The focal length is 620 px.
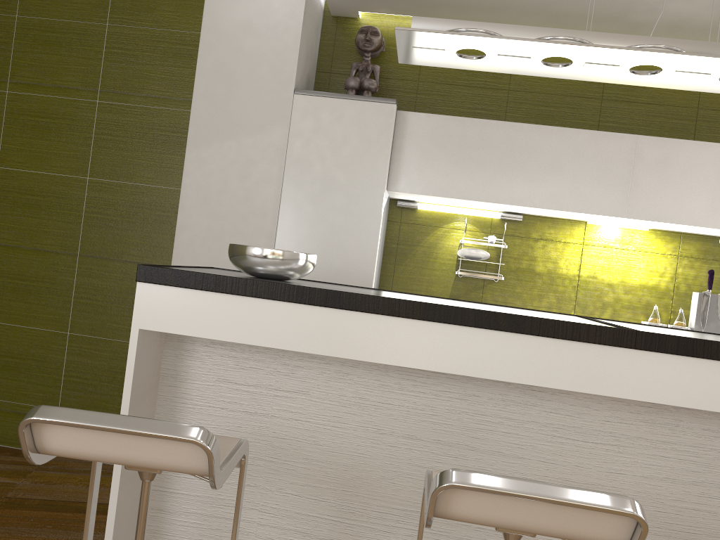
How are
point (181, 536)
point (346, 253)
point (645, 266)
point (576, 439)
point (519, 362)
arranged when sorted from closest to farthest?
1. point (519, 362)
2. point (576, 439)
3. point (181, 536)
4. point (346, 253)
5. point (645, 266)

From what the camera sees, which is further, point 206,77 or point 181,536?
point 206,77

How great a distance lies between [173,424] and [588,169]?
8.64 ft

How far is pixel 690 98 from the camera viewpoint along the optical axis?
3480mm

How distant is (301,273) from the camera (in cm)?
214

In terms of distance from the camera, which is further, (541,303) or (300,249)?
(541,303)

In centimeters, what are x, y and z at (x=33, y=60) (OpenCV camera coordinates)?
(-177, -114, 338)

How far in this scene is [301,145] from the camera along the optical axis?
127 inches

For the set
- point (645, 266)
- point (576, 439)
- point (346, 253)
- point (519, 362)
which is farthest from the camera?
point (645, 266)

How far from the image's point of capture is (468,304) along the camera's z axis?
2.23 meters

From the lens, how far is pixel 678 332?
2.06 m

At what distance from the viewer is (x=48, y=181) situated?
336 cm

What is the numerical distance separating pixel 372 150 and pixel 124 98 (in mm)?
1361

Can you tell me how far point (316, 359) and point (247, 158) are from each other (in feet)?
5.09

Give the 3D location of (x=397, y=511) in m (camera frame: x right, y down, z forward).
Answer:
(0.12, 0.78, 2.02)

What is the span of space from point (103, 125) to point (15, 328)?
119cm

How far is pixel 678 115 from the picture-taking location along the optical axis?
3486 millimetres

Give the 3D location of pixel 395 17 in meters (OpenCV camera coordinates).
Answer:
(0.21, -1.48, 3.65)

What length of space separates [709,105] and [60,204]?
3.60 metres

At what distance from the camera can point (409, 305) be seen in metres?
1.82

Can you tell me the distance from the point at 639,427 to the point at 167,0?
3018 mm

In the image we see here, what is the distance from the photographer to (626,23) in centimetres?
329

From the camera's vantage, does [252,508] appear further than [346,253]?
No
